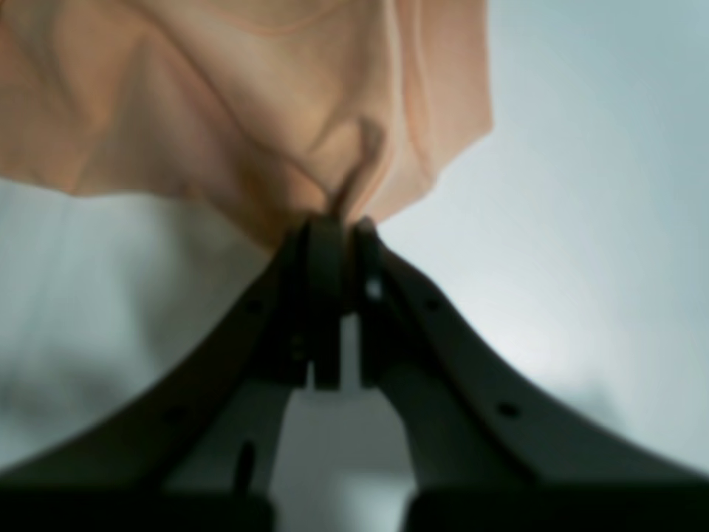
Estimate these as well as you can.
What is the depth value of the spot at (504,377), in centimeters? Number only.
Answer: 6.5
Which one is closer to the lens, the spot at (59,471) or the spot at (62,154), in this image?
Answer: spot at (59,471)
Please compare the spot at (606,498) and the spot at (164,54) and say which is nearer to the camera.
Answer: spot at (606,498)
